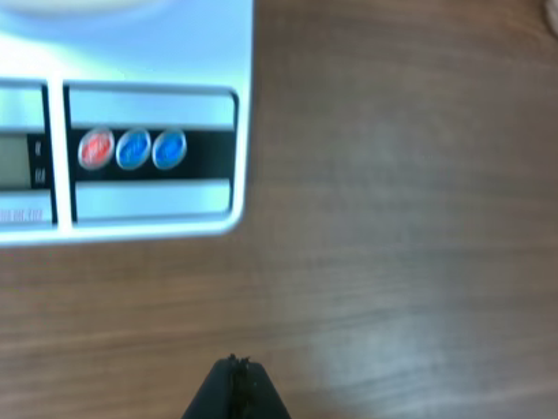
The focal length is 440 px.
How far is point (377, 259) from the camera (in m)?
0.25
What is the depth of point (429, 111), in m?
0.24
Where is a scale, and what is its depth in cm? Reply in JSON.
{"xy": [17, 128], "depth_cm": 16.0}
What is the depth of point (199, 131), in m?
0.18
